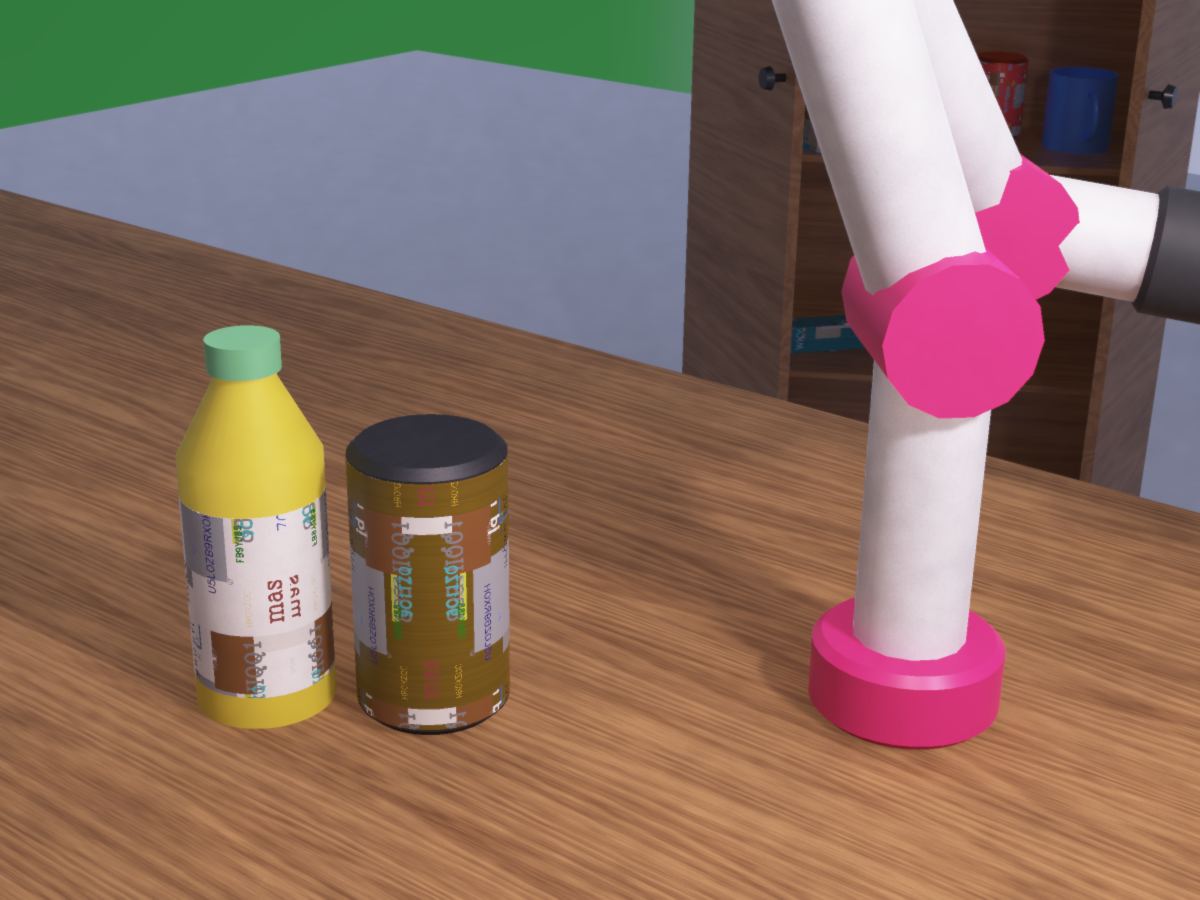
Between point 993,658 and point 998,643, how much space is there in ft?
0.04

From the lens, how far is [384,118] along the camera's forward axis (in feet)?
17.67

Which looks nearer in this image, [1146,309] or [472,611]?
[472,611]

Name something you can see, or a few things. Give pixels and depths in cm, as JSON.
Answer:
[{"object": "bottle", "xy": [255, 541], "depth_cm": 69.0}]

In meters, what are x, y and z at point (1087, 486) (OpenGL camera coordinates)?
(0.275, -0.021, -0.968)

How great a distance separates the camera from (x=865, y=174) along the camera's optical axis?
63.6 centimetres

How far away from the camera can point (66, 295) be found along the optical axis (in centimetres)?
126.4

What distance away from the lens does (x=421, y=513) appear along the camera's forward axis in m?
0.68

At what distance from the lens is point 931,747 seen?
0.71 metres

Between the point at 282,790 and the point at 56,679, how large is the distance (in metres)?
0.14

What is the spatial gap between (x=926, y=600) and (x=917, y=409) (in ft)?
0.28

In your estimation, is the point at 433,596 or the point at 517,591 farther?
the point at 517,591

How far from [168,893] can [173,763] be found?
0.282 ft

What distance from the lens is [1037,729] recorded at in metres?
0.73

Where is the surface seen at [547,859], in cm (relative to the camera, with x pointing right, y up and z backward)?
(-2.0, -15.3, -64.3)

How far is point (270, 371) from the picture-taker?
0.68m

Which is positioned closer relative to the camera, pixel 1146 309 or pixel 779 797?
pixel 779 797

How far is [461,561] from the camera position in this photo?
689 mm
